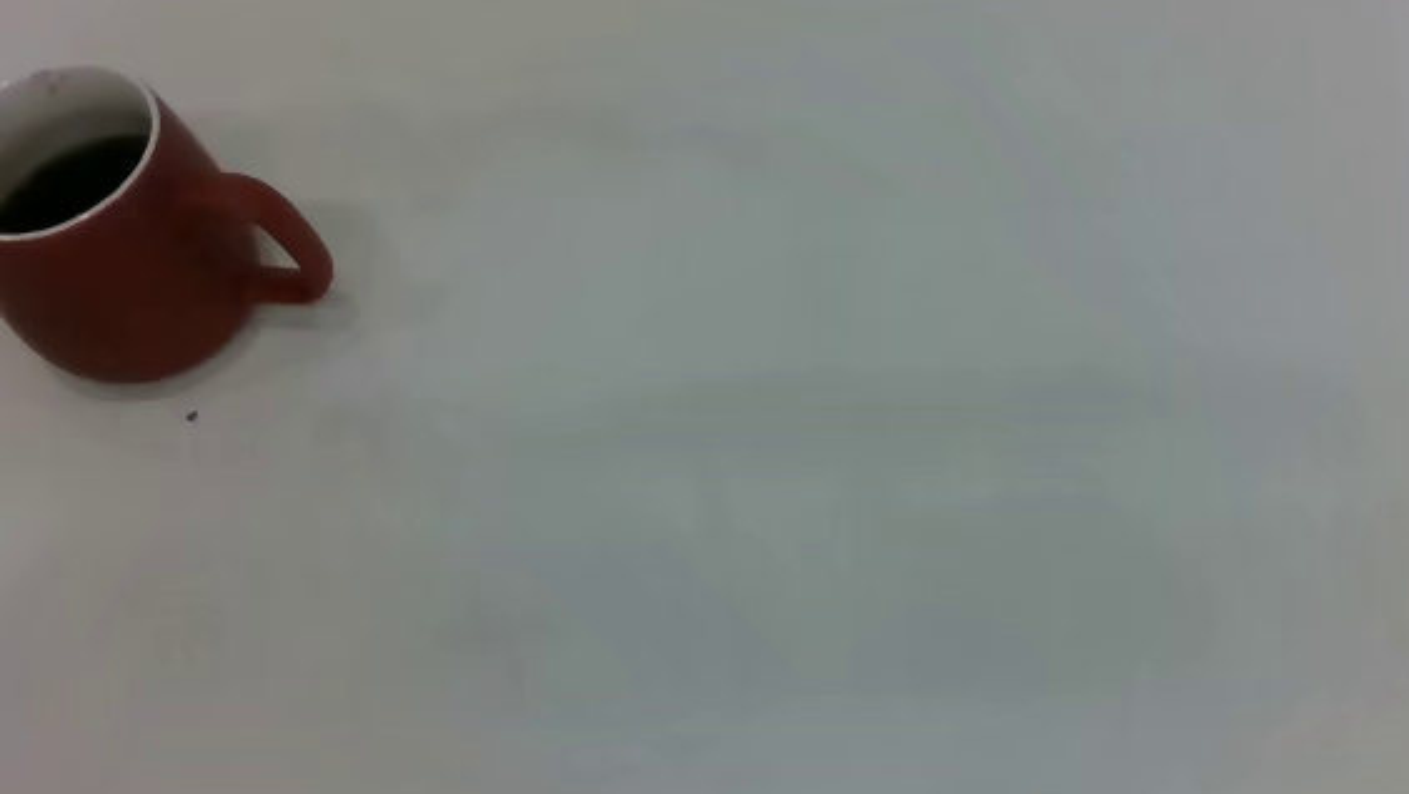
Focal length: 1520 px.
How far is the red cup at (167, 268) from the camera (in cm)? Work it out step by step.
Real size ≈ 10.2 cm
Edges: (167, 103), (167, 376)
Size in the image = 376 − 103 = 273 px
Distance from the camera = focal length × real size ÷ size in the image = 1520 × 10.2 ÷ 273 = 56.8 cm
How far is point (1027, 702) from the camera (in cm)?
49.9
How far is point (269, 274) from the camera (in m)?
0.578
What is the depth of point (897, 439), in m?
0.551
